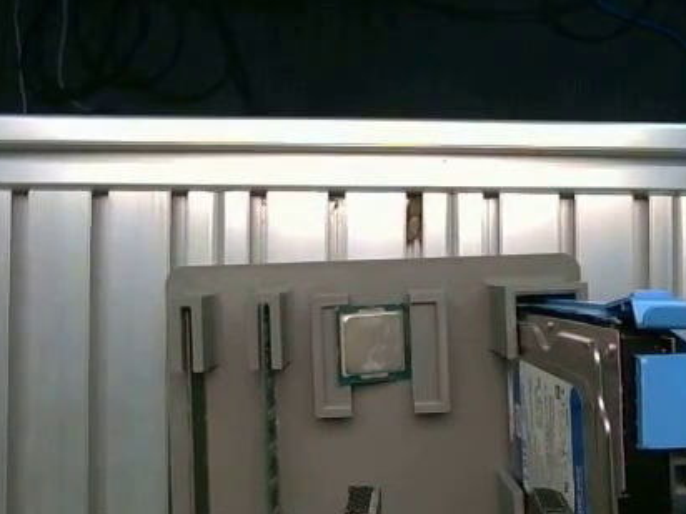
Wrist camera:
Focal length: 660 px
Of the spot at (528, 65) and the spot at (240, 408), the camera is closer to the spot at (240, 408).
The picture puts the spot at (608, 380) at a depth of 18.5 cm.
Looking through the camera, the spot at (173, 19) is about 120.0 cm away.
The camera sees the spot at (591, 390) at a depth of 19.5 cm.
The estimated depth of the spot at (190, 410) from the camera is 31.8 cm.
